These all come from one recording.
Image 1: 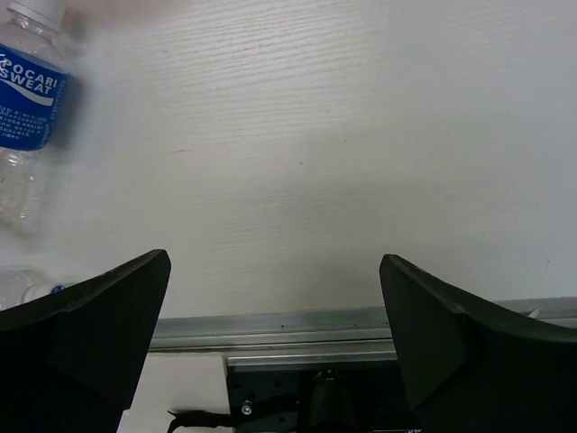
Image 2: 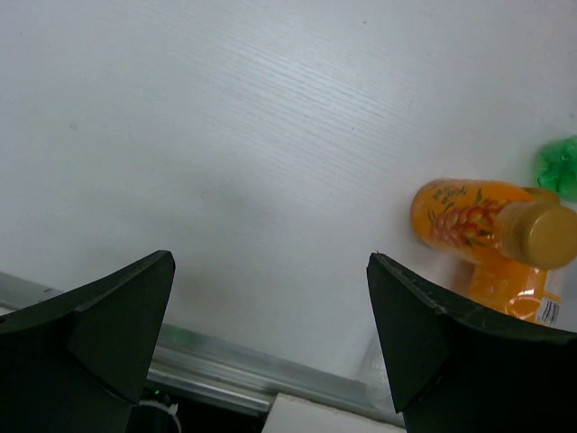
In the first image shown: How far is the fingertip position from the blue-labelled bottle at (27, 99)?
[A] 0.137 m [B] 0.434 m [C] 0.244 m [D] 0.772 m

C

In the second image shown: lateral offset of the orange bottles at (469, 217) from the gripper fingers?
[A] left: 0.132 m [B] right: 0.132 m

B

